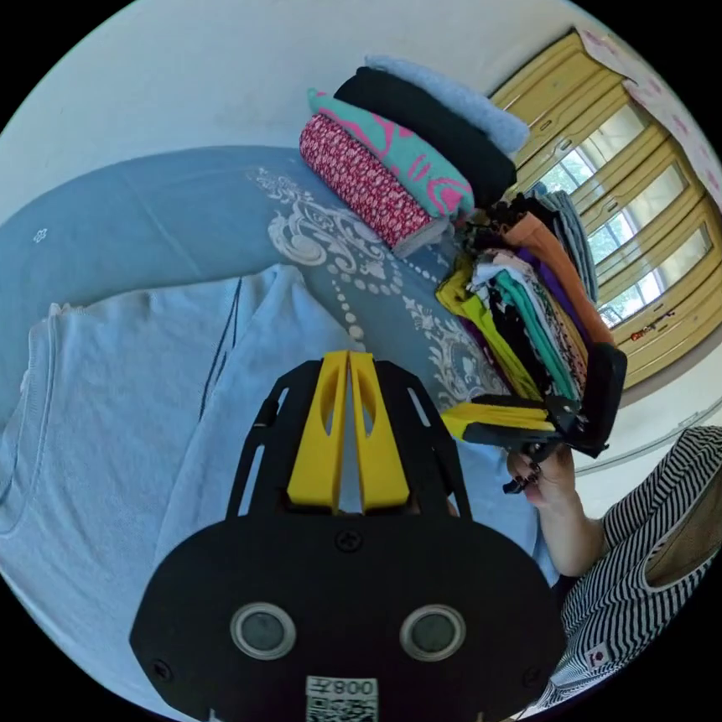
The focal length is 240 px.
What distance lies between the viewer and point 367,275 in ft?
1.318

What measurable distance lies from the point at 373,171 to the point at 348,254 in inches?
8.93

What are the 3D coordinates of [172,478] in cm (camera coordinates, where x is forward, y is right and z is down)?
(15.2, -16.7, 10.5)

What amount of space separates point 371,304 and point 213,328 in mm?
238

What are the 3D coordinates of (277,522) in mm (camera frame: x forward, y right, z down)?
(49, -20, 41)

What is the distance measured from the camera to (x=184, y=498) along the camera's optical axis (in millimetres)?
151

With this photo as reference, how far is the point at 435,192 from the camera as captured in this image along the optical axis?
0.390 metres

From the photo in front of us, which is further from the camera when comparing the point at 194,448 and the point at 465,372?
the point at 465,372

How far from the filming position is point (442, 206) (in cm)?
40.9

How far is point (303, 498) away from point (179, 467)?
18.4cm

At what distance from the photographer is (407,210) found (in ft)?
1.400

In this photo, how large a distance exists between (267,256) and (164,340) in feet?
0.607

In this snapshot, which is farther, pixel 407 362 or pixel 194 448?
pixel 407 362

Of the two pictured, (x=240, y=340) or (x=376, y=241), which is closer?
(x=240, y=340)

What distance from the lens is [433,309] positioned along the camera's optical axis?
0.472 metres

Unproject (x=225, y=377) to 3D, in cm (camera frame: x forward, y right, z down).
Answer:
(20.9, -13.4, 1.6)

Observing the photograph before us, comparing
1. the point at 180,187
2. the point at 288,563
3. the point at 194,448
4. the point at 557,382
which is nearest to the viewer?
the point at 288,563

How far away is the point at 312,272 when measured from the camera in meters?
0.333

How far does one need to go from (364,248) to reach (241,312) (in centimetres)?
29.6

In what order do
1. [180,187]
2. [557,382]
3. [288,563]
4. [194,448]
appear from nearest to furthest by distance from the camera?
[288,563] → [194,448] → [180,187] → [557,382]

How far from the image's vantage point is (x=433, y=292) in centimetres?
50.5

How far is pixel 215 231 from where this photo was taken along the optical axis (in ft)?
0.897

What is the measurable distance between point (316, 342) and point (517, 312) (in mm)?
445
